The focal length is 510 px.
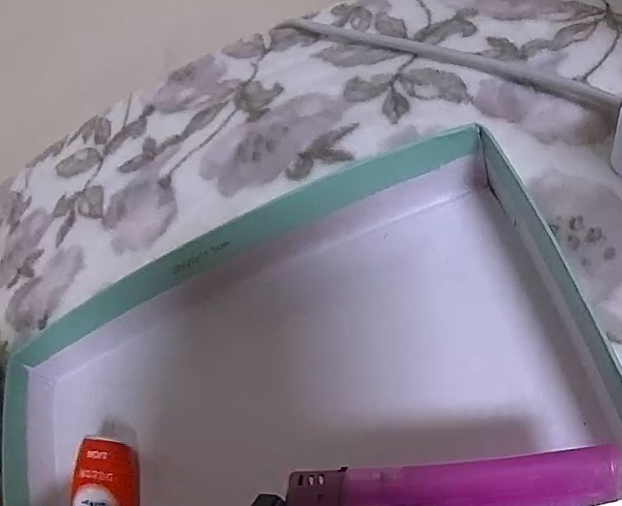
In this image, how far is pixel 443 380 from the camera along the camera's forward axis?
154 millimetres

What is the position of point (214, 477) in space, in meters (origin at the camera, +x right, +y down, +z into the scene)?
(-0.038, 0.077, 0.169)

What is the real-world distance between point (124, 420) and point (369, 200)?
0.439 feet

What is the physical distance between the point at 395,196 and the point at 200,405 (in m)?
0.108

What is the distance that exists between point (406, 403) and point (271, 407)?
0.161 feet

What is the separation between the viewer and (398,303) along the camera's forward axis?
17.6 cm

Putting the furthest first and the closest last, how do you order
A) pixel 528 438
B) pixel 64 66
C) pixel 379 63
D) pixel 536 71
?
1. pixel 64 66
2. pixel 379 63
3. pixel 536 71
4. pixel 528 438

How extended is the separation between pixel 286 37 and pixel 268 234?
7.08 inches

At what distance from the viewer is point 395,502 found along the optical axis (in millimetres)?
101

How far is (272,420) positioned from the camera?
17.1 cm

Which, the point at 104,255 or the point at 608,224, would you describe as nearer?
the point at 608,224

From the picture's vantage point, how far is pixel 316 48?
0.976 ft

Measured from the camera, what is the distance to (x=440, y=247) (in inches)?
7.17

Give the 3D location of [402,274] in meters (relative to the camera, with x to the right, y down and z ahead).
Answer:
(0.033, 0.008, 0.182)

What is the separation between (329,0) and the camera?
0.347 m

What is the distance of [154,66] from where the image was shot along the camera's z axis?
37.1 centimetres

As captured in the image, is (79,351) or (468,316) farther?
(79,351)
